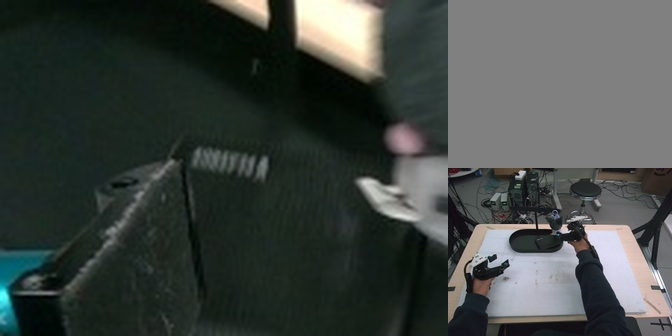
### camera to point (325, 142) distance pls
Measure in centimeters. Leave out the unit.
29.1

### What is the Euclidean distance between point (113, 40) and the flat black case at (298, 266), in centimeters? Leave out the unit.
18.3

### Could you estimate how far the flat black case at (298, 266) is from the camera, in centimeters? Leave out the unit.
23.4

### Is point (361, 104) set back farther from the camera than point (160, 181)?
Yes.

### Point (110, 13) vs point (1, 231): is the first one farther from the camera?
Yes.

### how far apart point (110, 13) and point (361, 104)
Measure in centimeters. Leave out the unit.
15.5

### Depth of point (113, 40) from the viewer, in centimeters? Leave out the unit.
36.3

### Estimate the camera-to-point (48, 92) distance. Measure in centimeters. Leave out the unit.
33.9

